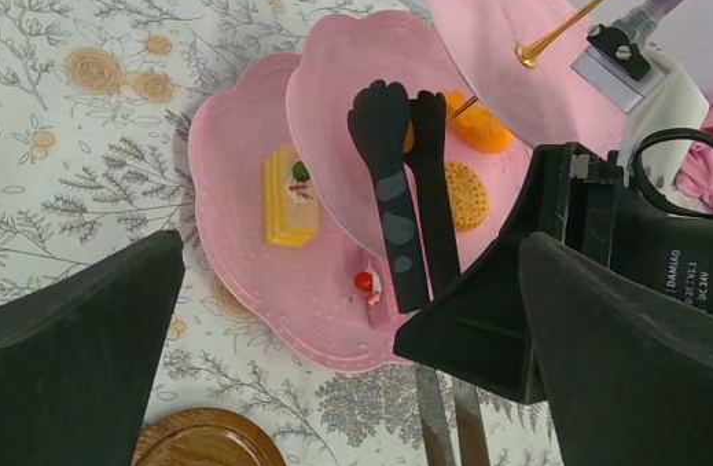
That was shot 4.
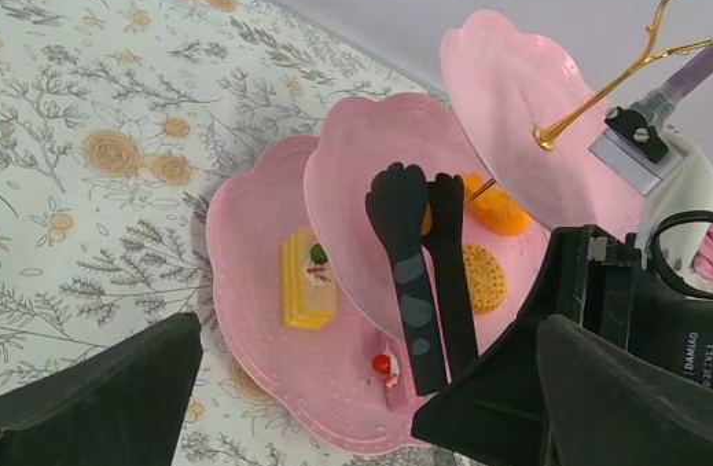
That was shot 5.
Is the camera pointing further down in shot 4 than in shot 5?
Yes
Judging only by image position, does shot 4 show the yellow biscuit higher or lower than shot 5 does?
Higher
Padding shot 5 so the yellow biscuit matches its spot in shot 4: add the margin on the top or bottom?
Bottom
